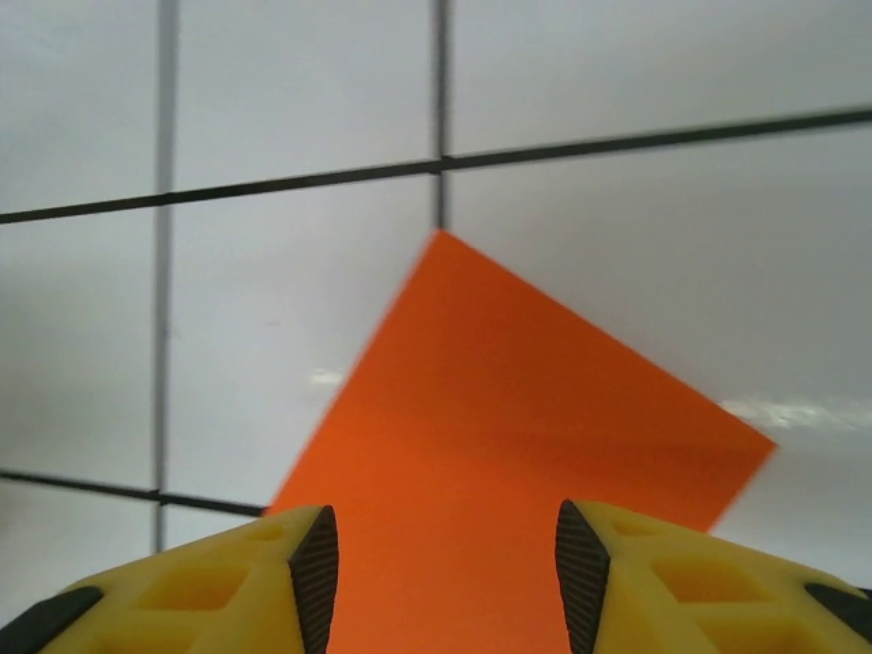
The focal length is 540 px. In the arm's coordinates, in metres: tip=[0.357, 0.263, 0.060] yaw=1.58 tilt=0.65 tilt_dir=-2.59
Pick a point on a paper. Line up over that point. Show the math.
Paper: pixel (504, 423)
Where the gripper would land: (513, 481)
Gap right in the image ≈ -0.002 m
Gap up in the image ≈ 0.015 m
Image right, in the arm's axes = (cos(yaw), sin(yaw)) = (cos(1.58), sin(1.58)) = (-0.009, 1.000)
Image up, in the arm's axes = (-sin(yaw), cos(yaw)) = (-1.000, -0.009)
Move = gap right × image right + gap up × image up = -0.002 × (-0.009, 1.000) + 0.015 × (-1.000, -0.009) = (-0.015, -0.002) m
New position = tip + move = (0.357, 0.263) + (-0.015, -0.002) = (0.342, 0.261) m
Distance to move = √((-0.015)² + (-0.002)²) = 0.015 m
Already lined up (within 0.02 m)? 0.015 < 0.02, so yes
